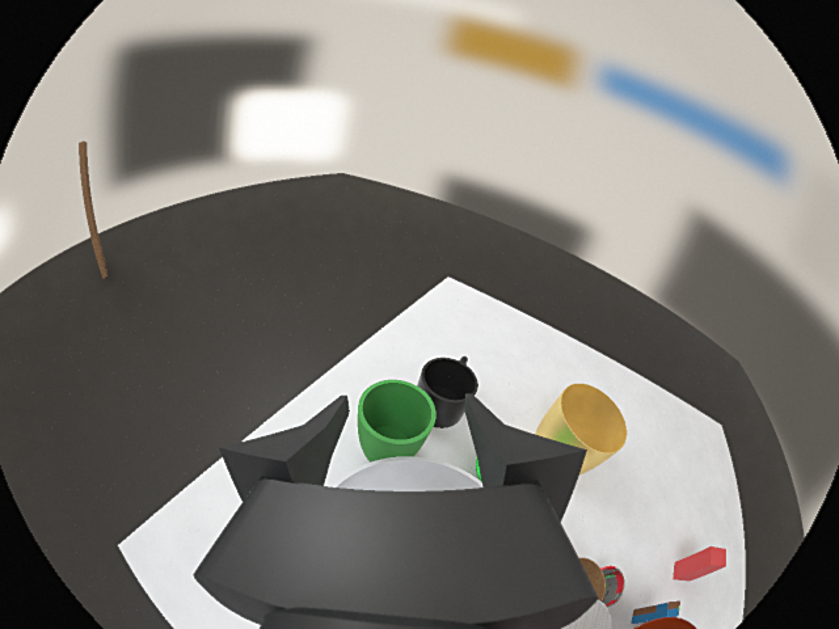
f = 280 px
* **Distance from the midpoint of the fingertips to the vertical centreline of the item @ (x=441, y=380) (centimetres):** 13.2cm
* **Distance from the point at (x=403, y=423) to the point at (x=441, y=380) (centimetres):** 9.0cm
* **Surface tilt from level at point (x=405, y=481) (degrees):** 44°
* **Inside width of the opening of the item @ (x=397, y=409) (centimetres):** 6.5cm
